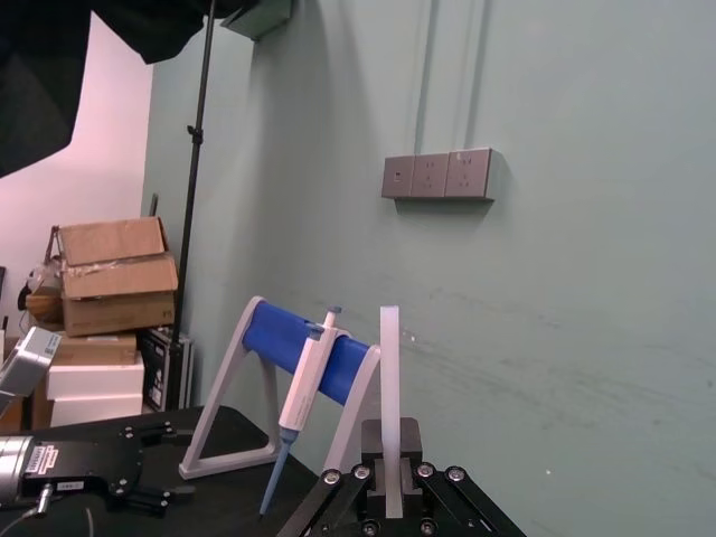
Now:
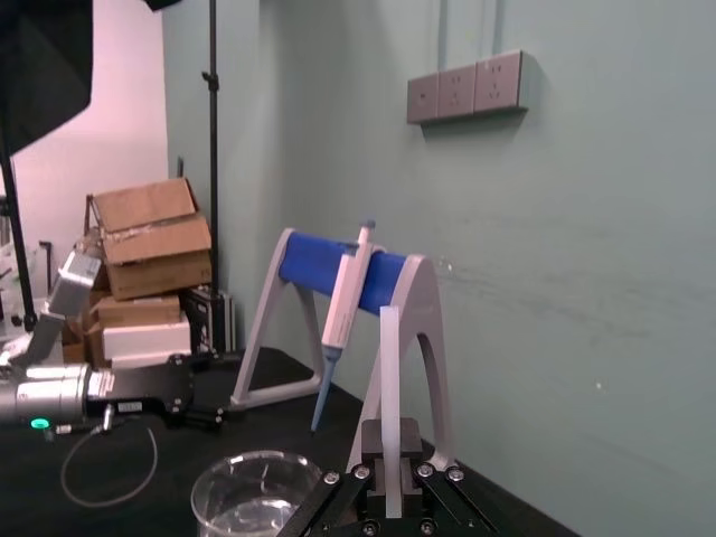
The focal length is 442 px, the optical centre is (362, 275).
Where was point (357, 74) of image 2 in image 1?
[338, 143]
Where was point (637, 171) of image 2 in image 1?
[588, 271]
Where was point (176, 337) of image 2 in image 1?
[128, 379]
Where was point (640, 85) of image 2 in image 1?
[593, 195]
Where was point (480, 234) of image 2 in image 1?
[443, 311]
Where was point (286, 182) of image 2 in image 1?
[260, 235]
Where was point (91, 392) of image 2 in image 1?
[29, 469]
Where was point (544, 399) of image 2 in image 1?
[495, 481]
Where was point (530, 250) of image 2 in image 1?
[490, 332]
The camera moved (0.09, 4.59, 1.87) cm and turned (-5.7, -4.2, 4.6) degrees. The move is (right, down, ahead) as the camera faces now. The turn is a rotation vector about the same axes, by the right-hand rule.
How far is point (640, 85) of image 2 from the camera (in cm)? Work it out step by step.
Match in image 1: (593, 195)
Lens distortion: small
Without the rotation = (593, 195) rotated by (5.7, 4.2, -4.6) degrees = (633, 123)
Parallax in y = 123 − 85 = 38 px
Pixels from centre = 123 − 275 = -152 px
Depth = (focal length × move down − pixels from centre × move ahead) / parallax = (442 × 4.59 − (-152) × 1.87) / 38 = (2028.78 − (-284.24)) / 38 = 2313.02 / 38 = 60.9 cm
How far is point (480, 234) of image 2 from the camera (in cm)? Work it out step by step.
Match in image 1: (443, 311)
Lens distortion: small
Without the rotation = (443, 311) rotated by (5.7, 4.2, -4.6) degrees = (478, 259)
Parallax in y = 259 − 234 = 25 px
Pixels from centre = 259 − 275 = -16 px
Depth = (focal length × move down − pixels from centre × move ahead) / parallax = (442 × 4.59 − (-16) × 1.87) / 25 = (2028.78 − (-29.92)) / 25 = 2058.7 / 25 = 82.3 cm
